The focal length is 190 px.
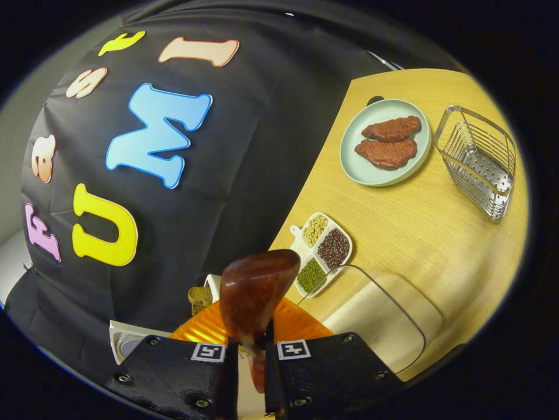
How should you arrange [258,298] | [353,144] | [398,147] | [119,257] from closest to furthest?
[258,298], [398,147], [353,144], [119,257]

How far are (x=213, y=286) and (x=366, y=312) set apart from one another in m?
0.297

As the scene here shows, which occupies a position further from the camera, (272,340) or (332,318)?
(332,318)

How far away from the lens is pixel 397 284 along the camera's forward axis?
19.5cm

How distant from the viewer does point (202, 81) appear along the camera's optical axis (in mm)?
417

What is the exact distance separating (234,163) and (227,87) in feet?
0.920

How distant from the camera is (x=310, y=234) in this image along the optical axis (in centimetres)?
40.3

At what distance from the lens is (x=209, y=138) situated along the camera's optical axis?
0.485 meters

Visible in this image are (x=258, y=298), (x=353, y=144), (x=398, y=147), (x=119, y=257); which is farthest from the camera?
(x=119, y=257)

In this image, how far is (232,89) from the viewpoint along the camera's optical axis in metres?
0.447

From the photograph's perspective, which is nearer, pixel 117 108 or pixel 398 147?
pixel 398 147

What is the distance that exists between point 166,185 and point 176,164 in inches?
3.22

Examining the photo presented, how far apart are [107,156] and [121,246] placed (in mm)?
365

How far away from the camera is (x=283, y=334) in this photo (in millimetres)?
79

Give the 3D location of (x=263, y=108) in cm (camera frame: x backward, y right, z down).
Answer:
(-48.7, -3.5, -34.1)

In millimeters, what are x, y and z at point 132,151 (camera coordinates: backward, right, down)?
(-428, -446, -213)

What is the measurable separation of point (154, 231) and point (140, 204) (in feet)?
0.368

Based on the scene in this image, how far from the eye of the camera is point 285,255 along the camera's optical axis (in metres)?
0.073

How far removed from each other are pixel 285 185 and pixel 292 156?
0.107 meters

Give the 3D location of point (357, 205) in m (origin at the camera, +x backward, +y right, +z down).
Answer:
(-0.330, 0.145, -0.010)

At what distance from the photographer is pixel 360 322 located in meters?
0.206

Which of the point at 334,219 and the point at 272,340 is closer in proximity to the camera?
the point at 272,340

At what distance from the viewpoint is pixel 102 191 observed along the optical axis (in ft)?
1.378
